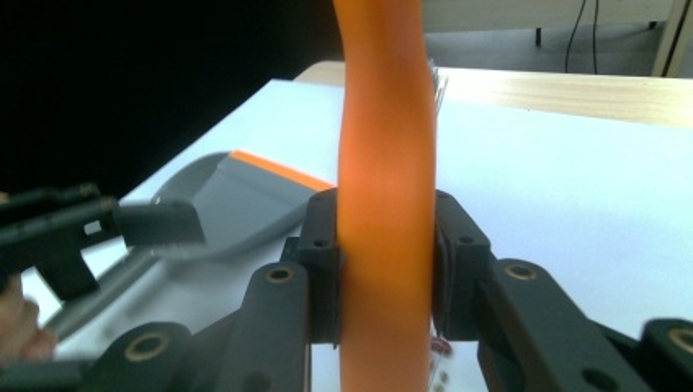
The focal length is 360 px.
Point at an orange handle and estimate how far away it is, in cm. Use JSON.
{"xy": [384, 203], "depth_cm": 7.9}
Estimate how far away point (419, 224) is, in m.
0.080
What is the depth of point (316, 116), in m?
0.448
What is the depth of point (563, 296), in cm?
6.3
